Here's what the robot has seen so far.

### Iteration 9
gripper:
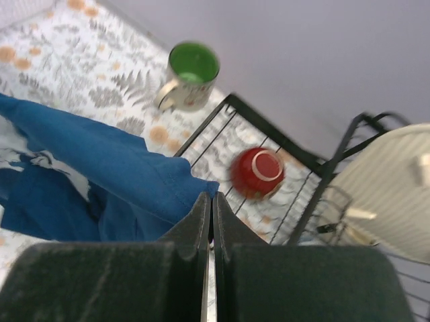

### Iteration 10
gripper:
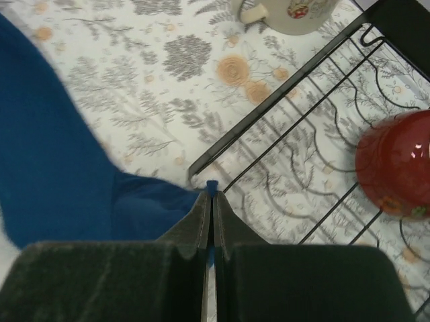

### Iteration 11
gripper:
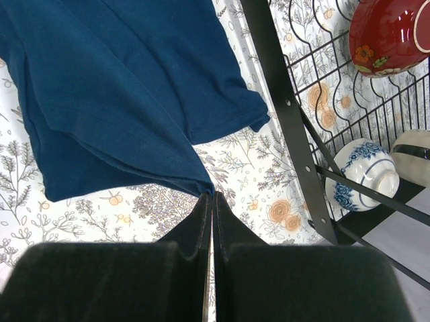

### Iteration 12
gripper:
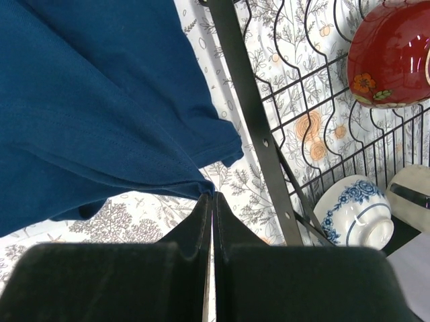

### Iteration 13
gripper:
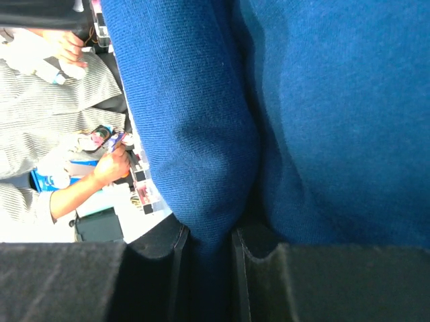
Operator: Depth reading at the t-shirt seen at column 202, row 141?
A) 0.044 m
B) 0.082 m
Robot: B)
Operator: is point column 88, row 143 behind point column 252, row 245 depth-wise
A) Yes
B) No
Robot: A)
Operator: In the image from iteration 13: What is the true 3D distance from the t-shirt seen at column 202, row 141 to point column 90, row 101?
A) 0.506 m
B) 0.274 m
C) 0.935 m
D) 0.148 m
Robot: C)
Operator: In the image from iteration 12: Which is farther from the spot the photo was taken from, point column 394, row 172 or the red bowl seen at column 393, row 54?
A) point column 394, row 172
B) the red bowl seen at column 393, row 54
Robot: A)
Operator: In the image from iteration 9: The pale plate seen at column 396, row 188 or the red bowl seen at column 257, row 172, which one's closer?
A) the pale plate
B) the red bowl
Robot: A)
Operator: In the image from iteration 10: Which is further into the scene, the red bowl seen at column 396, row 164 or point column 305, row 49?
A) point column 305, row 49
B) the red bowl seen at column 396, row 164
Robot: A)
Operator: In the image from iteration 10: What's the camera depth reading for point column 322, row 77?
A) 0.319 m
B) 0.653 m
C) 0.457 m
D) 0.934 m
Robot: A)
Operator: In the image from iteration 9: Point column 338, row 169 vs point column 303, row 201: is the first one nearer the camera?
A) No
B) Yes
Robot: B)
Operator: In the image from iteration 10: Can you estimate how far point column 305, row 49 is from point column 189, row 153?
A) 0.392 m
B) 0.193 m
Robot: B)
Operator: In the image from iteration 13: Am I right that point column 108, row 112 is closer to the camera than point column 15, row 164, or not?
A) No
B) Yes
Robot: A)
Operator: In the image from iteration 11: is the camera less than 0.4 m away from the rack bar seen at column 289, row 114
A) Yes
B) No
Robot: A)
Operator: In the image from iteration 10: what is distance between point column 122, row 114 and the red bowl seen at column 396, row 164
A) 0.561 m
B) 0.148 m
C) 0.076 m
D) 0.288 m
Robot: D)
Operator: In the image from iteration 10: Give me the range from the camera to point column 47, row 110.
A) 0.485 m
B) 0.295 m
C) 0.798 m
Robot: B)
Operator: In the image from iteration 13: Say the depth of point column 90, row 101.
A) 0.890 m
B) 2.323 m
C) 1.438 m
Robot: A)
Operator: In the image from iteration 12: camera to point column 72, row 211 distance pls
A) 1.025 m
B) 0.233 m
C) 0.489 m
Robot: B)
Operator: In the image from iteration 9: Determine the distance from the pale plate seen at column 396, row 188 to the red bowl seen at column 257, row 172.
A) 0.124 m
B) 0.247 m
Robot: B)
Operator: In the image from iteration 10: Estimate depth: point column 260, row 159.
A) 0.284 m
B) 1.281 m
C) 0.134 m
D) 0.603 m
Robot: A)
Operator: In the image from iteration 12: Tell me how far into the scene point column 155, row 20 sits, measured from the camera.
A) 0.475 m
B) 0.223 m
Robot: B)
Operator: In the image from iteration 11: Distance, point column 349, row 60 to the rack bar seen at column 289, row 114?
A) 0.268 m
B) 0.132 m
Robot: B)
